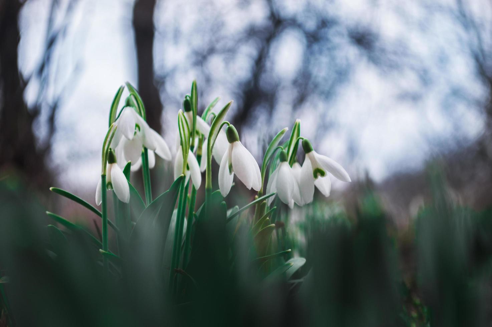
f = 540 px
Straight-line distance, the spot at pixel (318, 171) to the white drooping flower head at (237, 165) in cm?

Around 4.4 centimeters.

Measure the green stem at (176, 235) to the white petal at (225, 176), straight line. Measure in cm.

Roughly 3.3 centimeters.

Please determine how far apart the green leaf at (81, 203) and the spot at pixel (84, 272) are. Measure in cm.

Close to 8.0 centimeters.

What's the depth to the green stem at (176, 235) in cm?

Depth: 22.9 centimeters.

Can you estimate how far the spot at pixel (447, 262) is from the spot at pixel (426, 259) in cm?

Roughly 0.6 centimeters in a straight line.

